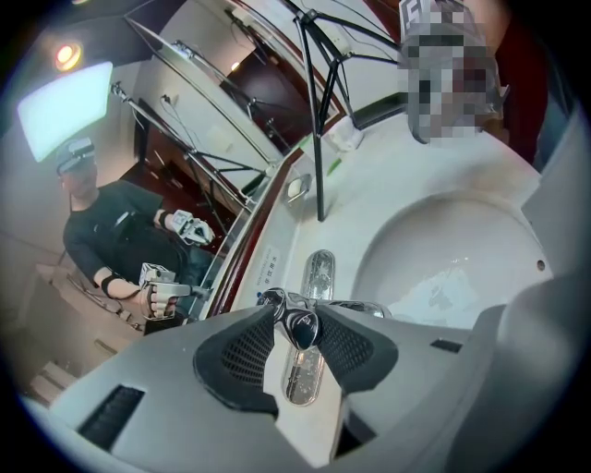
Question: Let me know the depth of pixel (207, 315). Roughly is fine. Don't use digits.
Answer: seventeen centimetres

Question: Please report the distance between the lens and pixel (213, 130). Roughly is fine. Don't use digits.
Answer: sixty-two centimetres

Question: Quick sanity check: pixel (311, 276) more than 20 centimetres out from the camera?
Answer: yep

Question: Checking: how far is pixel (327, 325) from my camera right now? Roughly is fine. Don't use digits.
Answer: nine centimetres

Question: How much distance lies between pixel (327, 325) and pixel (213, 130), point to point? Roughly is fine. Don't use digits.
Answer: ninety-eight centimetres

